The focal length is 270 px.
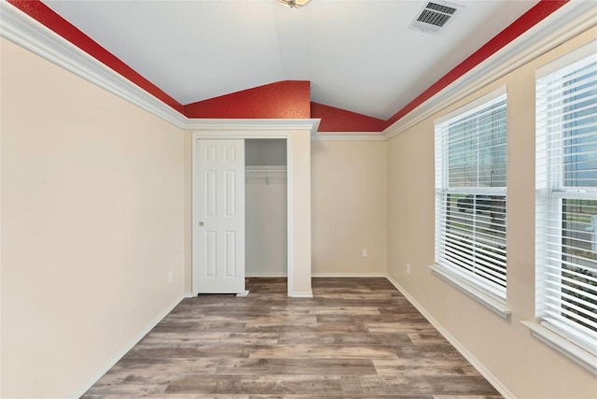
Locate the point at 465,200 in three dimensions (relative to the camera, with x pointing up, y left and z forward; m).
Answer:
(-0.01, -1.44, 2.33)

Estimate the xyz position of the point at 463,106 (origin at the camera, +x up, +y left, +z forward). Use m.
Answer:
(0.76, -1.35, 2.20)

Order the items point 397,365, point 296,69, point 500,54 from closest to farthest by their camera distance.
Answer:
point 500,54
point 397,365
point 296,69

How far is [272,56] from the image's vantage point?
2.75 m

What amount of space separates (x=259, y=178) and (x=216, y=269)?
153 centimetres

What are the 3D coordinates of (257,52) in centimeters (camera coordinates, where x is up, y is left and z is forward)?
(143, 40, 263)

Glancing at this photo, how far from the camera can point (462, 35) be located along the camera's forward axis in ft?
6.29

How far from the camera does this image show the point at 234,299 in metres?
3.37

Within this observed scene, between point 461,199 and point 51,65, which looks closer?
point 51,65

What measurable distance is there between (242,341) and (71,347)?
4.01ft

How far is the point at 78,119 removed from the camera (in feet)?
5.80

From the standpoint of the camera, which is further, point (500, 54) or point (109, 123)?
point (109, 123)

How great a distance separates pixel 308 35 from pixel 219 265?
2809mm

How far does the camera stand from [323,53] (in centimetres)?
265

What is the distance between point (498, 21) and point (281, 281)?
366cm

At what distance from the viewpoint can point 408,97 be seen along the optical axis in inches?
123

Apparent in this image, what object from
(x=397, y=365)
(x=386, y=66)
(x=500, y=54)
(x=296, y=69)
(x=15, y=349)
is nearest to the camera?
(x=15, y=349)

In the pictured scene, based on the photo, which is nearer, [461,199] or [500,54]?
[500,54]

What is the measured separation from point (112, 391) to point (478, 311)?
2666 millimetres

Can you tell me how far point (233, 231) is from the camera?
3.52 metres

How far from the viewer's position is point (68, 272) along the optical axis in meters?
1.70

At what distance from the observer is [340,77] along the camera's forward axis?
304 centimetres

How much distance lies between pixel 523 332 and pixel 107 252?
2.87 meters
